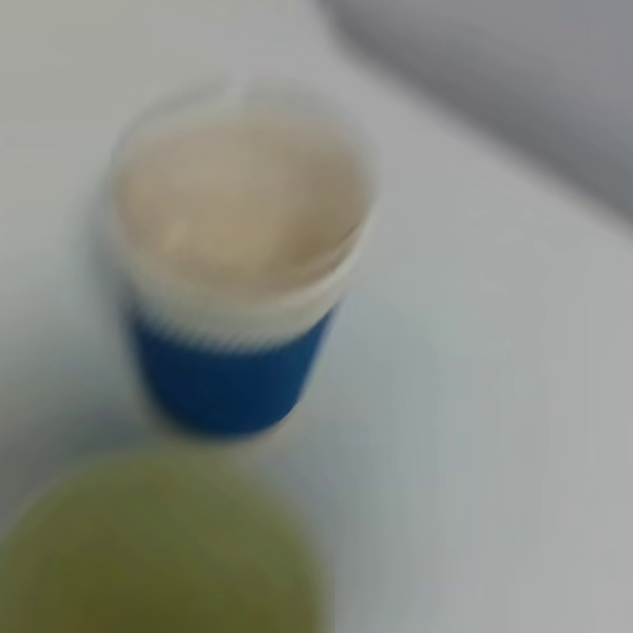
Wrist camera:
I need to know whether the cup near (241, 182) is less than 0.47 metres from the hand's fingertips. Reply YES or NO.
YES
